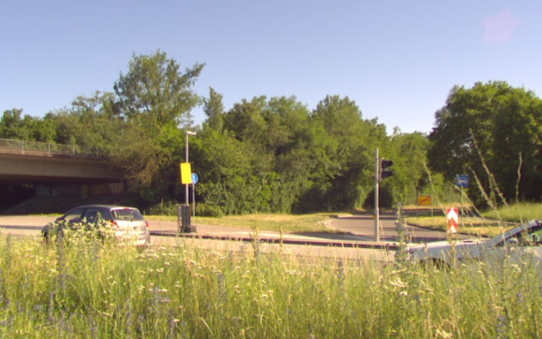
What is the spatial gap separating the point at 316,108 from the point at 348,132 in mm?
5074

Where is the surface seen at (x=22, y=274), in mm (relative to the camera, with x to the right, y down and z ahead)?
(-3150, 1291, 6850)

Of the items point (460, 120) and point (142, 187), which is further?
point (460, 120)

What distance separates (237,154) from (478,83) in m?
29.9

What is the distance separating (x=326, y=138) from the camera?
67396 mm

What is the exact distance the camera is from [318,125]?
6700 cm

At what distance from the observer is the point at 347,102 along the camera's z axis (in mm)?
73629

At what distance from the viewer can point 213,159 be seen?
53826mm

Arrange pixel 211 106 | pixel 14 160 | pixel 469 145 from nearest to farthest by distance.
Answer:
pixel 14 160 → pixel 469 145 → pixel 211 106

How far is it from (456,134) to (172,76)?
101 feet

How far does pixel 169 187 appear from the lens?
57.5 meters

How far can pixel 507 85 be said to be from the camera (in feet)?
219

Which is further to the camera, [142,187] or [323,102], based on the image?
[323,102]

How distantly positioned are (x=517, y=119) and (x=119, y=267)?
1901 inches

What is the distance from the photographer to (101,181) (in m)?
69.9

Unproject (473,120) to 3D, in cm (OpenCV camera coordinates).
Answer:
(2082, -494, 6048)

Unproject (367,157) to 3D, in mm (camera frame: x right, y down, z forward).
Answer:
(12253, -1489, 73961)

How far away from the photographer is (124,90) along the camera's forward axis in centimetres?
5889

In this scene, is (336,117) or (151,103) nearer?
(151,103)

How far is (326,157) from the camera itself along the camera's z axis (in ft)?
219

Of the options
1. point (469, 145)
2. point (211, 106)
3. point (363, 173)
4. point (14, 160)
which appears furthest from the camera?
point (363, 173)

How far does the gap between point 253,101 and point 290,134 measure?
11319 millimetres

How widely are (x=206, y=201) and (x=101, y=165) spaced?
14.0 meters
